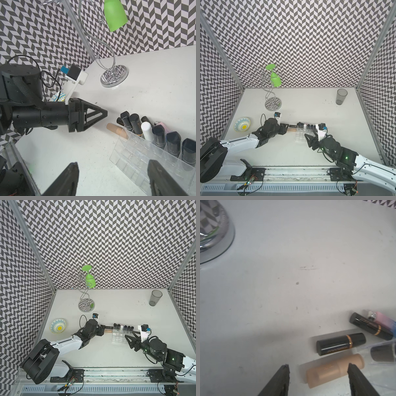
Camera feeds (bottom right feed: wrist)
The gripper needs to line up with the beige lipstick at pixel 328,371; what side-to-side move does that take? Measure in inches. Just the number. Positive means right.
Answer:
0.7
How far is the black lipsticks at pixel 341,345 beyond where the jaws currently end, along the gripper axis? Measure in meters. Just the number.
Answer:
0.060
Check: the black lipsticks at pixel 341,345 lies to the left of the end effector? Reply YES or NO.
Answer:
NO
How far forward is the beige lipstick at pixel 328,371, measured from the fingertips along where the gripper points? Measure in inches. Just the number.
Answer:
1.3
